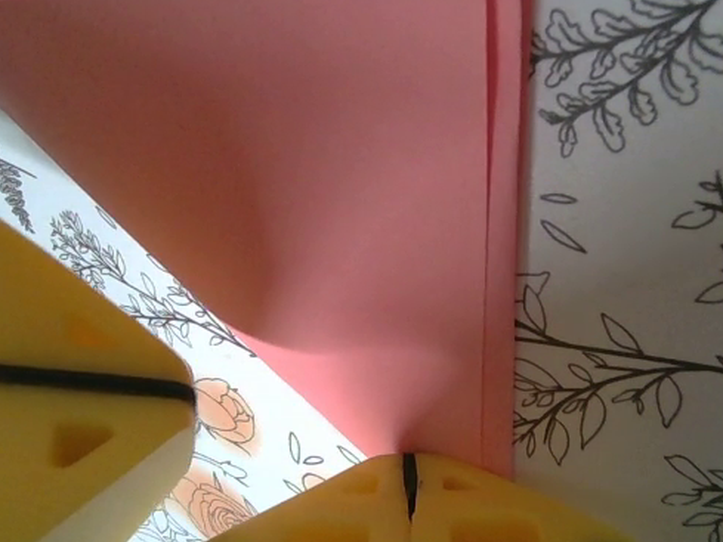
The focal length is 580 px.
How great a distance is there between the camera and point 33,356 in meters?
0.064

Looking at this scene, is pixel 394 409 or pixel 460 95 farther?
pixel 394 409

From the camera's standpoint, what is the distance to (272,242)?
0.087 meters

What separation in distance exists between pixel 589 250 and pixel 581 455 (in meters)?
0.030

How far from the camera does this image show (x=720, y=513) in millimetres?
67

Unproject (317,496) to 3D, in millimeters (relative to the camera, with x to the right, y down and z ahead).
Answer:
(-6, 30, 77)

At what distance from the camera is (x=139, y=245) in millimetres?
111

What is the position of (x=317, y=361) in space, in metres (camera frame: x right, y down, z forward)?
(-0.007, 0.015, 0.094)

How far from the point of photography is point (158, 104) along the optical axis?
3.44 inches

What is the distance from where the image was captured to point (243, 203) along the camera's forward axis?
8.7 cm

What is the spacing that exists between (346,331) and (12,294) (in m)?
0.042

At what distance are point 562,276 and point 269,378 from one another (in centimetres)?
5.9

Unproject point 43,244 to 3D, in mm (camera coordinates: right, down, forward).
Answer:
(-69, -6, 131)

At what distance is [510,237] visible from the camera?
67mm

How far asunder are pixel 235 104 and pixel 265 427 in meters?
0.063

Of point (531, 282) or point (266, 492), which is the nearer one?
point (531, 282)

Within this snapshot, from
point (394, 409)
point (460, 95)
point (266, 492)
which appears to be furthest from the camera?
point (266, 492)

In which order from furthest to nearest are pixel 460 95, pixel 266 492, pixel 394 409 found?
1. pixel 266 492
2. pixel 394 409
3. pixel 460 95

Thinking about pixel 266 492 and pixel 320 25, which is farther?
pixel 266 492

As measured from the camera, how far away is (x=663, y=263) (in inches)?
2.30

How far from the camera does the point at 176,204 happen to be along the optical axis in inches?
3.81

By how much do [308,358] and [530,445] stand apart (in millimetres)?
37

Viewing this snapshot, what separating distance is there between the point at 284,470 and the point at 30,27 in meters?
0.090
